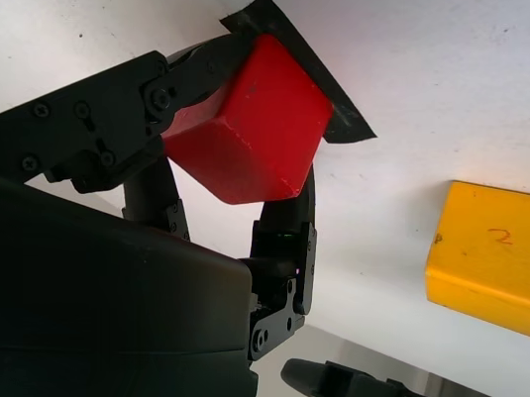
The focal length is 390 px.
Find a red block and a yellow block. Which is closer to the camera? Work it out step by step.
Red block: pixel (247, 143), depth: about 12.9 cm
Yellow block: pixel (477, 264), depth: about 15.2 cm
Compare the depths: 12.9 < 15.2
Closer: red block
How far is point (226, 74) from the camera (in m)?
0.124
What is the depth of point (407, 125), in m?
0.163
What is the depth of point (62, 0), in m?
0.209
